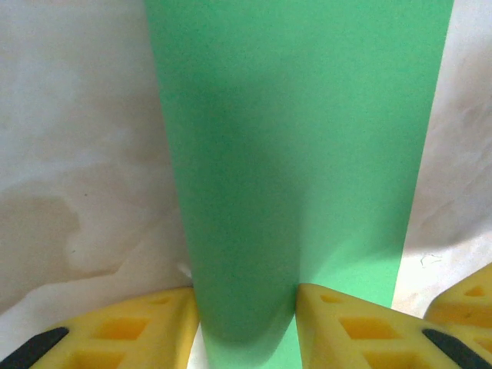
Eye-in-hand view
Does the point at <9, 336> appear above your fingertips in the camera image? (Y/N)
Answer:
N
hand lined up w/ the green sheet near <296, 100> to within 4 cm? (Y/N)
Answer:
N
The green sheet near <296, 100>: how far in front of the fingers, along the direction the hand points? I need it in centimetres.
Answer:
0.9 cm
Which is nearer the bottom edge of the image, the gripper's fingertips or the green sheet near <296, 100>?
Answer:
the gripper's fingertips
